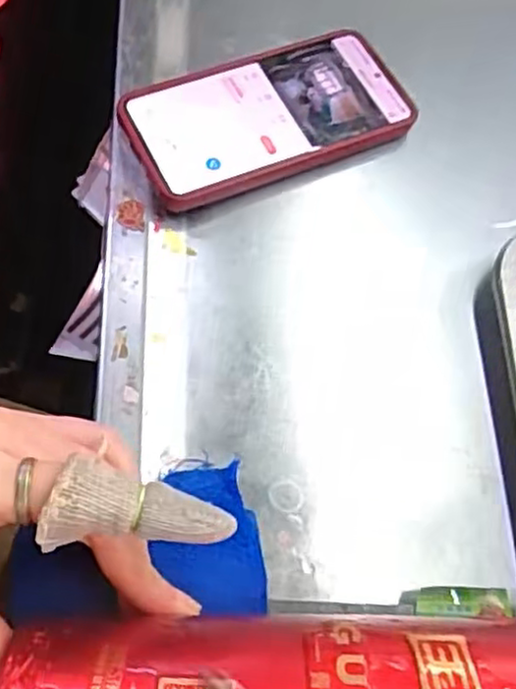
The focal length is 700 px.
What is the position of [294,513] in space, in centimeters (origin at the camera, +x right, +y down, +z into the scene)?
(1.5, 8.1, 34.3)

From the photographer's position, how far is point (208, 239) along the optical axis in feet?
1.333

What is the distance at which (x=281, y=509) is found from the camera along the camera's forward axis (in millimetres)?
342

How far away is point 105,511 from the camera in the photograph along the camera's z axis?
208 millimetres

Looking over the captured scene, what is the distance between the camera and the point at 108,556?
230mm

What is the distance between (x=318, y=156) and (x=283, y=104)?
3.9 cm

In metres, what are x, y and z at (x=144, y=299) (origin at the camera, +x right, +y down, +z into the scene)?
(-0.062, -0.024, 0.368)

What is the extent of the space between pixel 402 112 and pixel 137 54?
0.551 ft

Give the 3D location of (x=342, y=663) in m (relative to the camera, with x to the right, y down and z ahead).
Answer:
(0.022, 0.090, 0.204)

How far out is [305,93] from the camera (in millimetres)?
437

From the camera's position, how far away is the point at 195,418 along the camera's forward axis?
35.4 centimetres

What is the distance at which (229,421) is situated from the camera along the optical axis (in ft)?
1.174

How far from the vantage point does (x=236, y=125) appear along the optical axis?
16.36 inches

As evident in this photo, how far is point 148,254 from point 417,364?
109.5 centimetres

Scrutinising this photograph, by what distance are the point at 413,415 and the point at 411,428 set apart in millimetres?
26

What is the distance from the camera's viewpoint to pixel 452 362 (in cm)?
137.9
